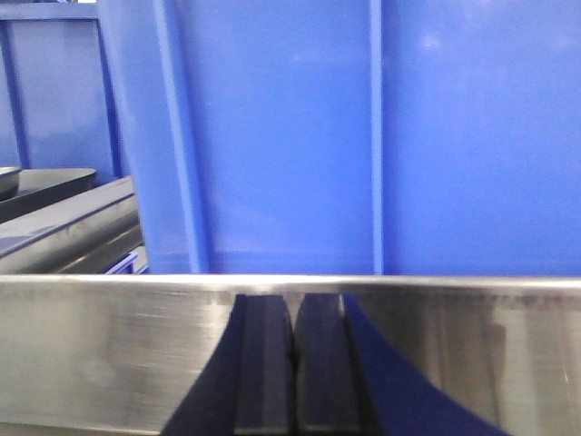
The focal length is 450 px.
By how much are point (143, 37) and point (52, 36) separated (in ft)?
1.077

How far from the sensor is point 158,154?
18.6 centimetres

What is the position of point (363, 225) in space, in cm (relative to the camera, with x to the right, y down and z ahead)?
(3.0, 0.9, 18.3)

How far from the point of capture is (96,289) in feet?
0.613

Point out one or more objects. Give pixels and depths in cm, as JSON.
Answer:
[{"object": "blue bin", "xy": [363, 136], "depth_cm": 17.0}, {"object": "rail", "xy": [92, 349], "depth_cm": 18.9}]

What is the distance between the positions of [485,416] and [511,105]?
0.114 meters

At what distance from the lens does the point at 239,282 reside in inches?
6.99

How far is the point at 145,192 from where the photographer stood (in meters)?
0.194

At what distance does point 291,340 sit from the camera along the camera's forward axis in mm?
94

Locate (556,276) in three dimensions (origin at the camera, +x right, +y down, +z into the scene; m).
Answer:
(0.103, 0.029, 0.176)

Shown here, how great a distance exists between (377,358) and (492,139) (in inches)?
4.44

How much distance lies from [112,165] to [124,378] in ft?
1.057

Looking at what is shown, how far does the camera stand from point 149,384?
185 mm

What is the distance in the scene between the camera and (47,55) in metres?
0.440

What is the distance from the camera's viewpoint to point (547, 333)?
166 mm

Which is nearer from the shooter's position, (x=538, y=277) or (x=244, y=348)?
(x=244, y=348)

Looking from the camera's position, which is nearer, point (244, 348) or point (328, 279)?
point (244, 348)
